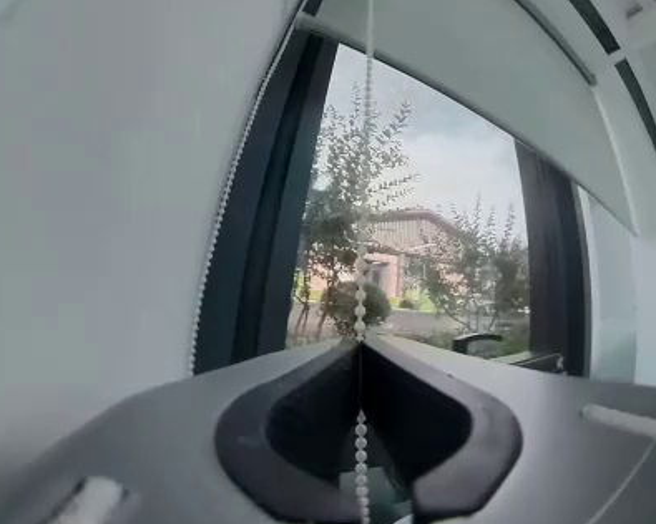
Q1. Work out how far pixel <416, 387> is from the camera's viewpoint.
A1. 7 centimeters.

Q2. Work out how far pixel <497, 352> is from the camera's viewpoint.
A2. 44 centimeters.

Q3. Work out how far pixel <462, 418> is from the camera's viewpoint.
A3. 6 centimeters.

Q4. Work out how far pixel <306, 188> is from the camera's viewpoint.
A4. 30 centimeters.

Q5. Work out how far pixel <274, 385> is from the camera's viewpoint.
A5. 8 centimeters.

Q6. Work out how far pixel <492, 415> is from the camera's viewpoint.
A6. 5 centimeters.

